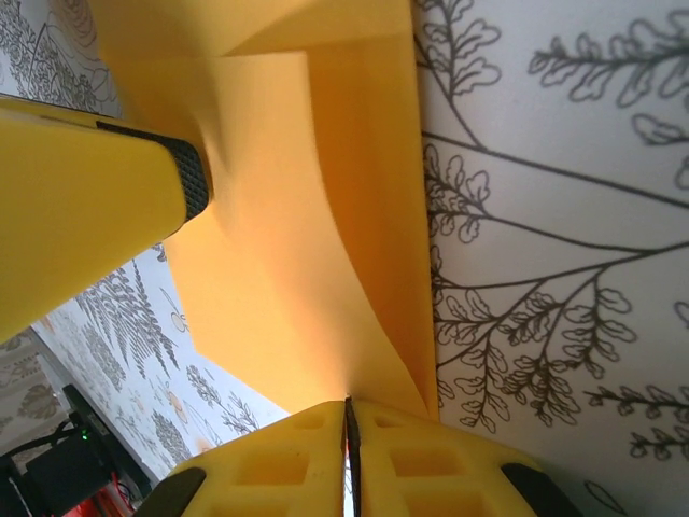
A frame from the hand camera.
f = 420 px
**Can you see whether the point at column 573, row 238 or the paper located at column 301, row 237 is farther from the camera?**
paper located at column 301, row 237

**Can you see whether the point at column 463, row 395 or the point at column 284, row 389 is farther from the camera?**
point at column 284, row 389

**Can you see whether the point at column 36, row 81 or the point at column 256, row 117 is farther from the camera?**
point at column 36, row 81

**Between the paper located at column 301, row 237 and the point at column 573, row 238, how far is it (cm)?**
4.8

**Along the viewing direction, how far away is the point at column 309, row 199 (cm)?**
7.5

